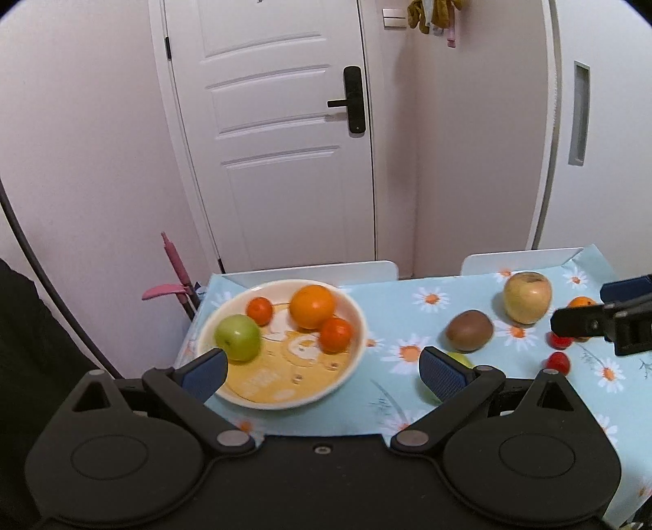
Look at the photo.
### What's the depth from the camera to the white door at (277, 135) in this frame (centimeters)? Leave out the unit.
108.6

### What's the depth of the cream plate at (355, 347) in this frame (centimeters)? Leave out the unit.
32.5

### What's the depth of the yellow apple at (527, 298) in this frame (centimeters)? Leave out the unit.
31.0

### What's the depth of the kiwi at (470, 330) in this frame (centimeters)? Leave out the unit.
30.9

